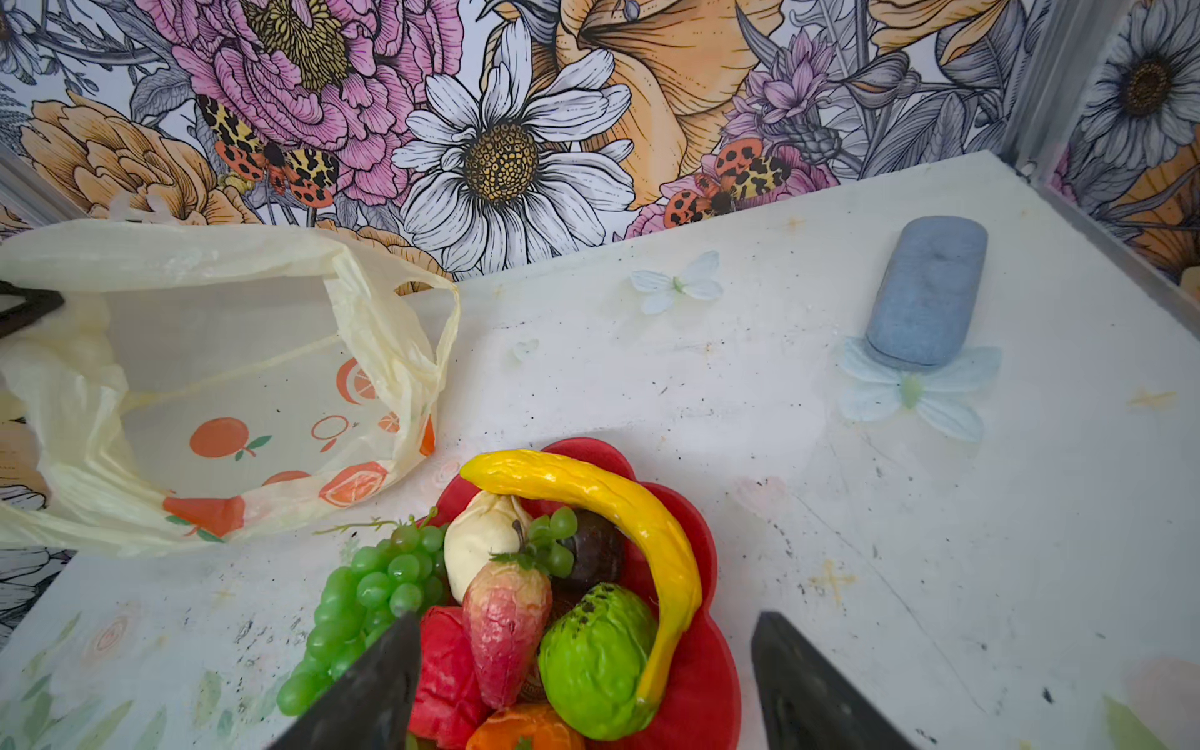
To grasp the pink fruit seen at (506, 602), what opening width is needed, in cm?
approximately 4.1 cm
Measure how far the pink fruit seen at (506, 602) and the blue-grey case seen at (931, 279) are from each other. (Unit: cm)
approximately 37.6 cm
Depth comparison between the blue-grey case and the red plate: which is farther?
the blue-grey case
